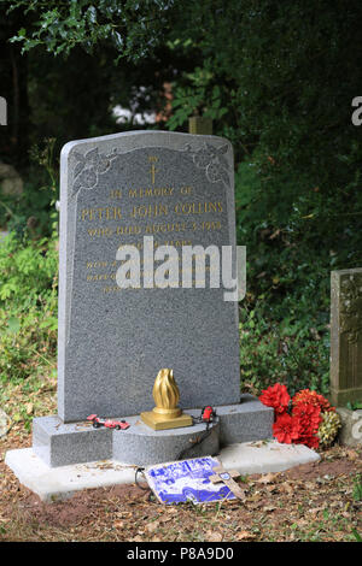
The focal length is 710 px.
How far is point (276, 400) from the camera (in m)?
5.020
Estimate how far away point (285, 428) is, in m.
4.844
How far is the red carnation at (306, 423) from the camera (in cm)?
485.5
